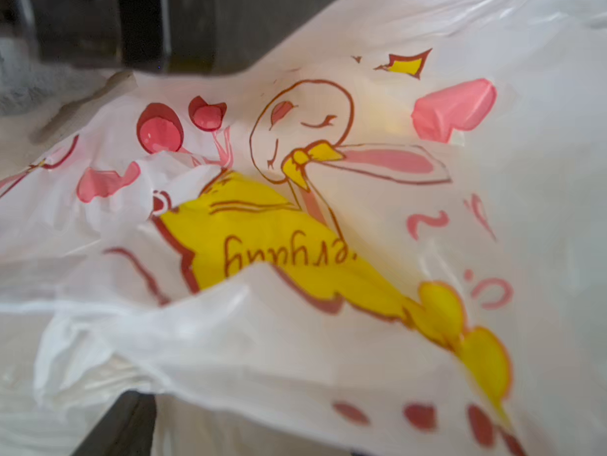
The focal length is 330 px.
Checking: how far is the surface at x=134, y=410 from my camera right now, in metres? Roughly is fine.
0.07 metres.

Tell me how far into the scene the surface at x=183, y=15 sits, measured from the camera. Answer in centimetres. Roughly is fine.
6 centimetres.

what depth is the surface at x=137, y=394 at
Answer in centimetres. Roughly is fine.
8 centimetres.

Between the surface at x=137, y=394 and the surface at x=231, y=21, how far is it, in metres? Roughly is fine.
0.08 metres.

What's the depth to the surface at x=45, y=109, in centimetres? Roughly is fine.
23 centimetres.

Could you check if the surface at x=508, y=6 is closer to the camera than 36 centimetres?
Yes.

